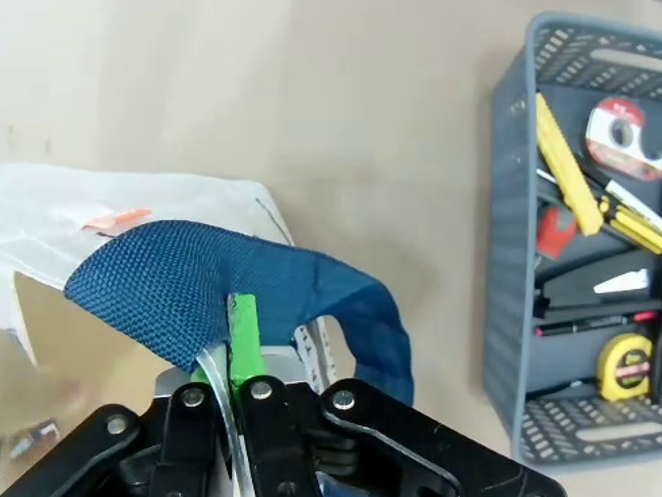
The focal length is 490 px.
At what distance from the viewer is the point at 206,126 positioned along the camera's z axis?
0.332 m

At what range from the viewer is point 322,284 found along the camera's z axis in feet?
0.529

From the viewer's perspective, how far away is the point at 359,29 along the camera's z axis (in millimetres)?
321

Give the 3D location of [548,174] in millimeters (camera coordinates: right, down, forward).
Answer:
(148, -50, 310)

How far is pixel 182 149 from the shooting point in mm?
334

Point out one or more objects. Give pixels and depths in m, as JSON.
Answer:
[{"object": "yellow packet", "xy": [569, 168], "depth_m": 0.296}, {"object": "blue strap", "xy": [224, 288], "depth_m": 0.146}, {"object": "tape measure", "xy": [620, 366], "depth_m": 0.316}, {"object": "tape roll", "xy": [628, 135], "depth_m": 0.300}]

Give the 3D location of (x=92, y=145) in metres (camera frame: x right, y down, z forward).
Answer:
(-0.182, -0.077, 0.336)

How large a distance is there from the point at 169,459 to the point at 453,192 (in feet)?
0.922

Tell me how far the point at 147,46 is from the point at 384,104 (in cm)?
18.3

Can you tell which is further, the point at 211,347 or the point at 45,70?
the point at 45,70

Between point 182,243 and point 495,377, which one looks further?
point 495,377

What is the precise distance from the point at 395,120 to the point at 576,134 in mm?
134

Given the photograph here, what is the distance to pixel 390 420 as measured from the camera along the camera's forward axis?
9.8 cm

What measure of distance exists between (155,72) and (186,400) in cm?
29.7

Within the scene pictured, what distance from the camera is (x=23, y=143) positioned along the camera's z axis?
0.340 metres

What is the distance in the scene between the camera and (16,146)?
1.117ft

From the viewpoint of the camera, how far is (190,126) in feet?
1.091
